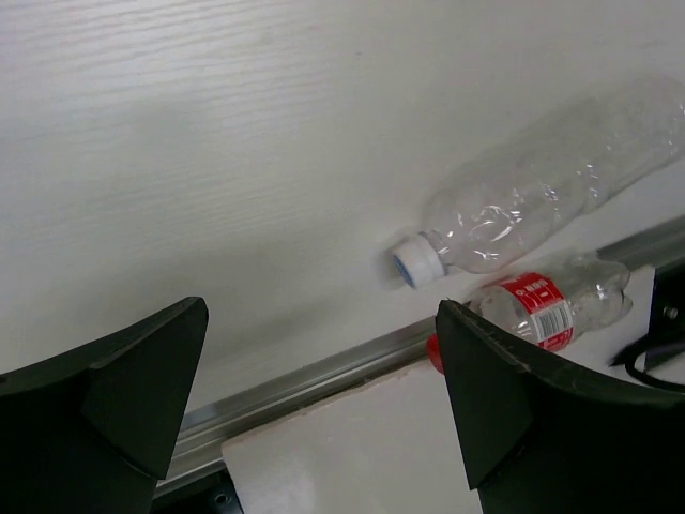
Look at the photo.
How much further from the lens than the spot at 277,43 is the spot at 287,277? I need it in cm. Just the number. 4.2
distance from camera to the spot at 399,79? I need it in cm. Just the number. 25.3
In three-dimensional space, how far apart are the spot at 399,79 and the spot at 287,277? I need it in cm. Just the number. 13.9
